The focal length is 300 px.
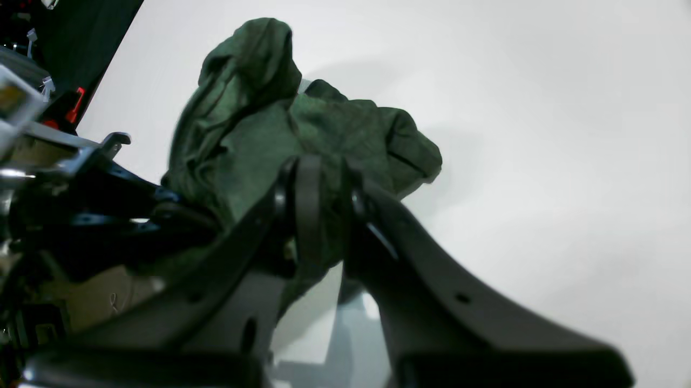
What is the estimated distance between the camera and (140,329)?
0.159ft

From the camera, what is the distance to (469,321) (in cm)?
5.1

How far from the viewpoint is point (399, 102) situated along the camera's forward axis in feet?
0.742

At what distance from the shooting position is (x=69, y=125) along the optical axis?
44.6 cm

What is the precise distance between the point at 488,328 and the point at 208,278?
56 millimetres

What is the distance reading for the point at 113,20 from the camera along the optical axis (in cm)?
43.3

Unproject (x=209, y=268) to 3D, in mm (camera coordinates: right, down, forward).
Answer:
(-31, 17, 67)

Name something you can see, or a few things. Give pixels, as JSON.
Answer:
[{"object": "white tabletop", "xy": [540, 134]}]

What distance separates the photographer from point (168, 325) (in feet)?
0.164

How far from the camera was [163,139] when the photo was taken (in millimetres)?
338

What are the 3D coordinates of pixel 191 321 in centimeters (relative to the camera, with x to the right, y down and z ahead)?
(-2.7, 2.2, 5.1)

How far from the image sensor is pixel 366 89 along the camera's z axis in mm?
239
